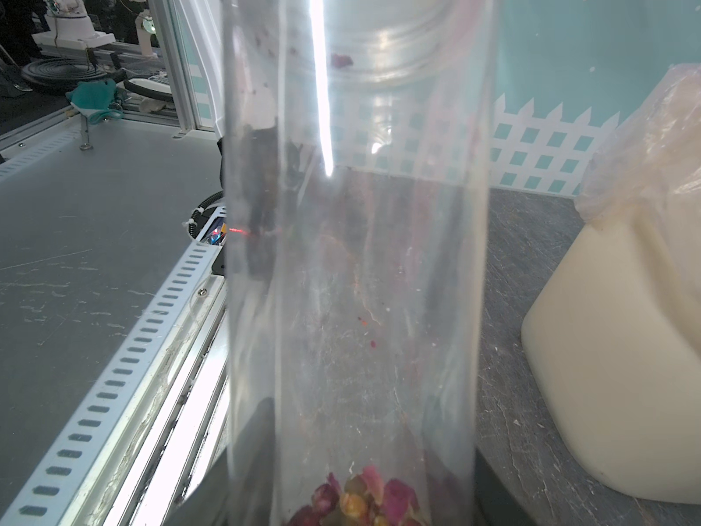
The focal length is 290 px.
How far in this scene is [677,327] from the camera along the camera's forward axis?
0.182 meters

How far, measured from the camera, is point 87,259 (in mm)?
377

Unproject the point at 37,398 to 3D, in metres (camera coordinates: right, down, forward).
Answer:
(-0.278, 0.112, 0.266)

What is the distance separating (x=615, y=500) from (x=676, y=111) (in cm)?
29.0

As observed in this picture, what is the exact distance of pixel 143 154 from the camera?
1.866ft

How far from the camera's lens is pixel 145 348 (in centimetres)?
30.7

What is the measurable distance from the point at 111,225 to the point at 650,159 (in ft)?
1.932

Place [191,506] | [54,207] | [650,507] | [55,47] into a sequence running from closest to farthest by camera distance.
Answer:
[191,506]
[650,507]
[54,207]
[55,47]

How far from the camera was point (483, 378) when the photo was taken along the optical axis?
0.323 metres

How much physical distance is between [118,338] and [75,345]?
1.46 inches

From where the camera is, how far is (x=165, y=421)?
0.266 m

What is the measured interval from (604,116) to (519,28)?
0.259 meters

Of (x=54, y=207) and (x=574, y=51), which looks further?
(x=574, y=51)

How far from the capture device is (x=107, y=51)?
929mm

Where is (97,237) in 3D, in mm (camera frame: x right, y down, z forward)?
(-346, -33, 404)

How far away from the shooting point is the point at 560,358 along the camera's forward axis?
0.931ft
